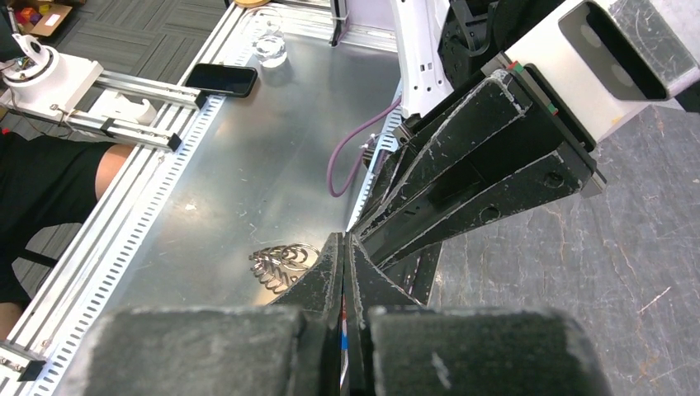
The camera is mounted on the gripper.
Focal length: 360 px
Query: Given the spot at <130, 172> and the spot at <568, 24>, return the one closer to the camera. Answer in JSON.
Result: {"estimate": "spot at <568, 24>"}
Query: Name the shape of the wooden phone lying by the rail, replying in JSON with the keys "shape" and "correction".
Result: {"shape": "rectangular with rounded corners", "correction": "The phone is not wooden; it has a dark, glossy screen."}
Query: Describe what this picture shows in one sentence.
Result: A robot's gripper is seen close up over a shiny metal table edged with rails, with a coiled metallic object, a phone and a clear glass on it, while a second robotic gripper reaches in from the right and a person sits at the left.
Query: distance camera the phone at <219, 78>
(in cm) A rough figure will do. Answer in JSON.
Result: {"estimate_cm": 75}
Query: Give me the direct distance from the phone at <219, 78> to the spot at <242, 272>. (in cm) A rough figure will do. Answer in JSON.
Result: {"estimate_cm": 43}
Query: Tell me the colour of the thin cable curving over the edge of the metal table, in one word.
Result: Purple
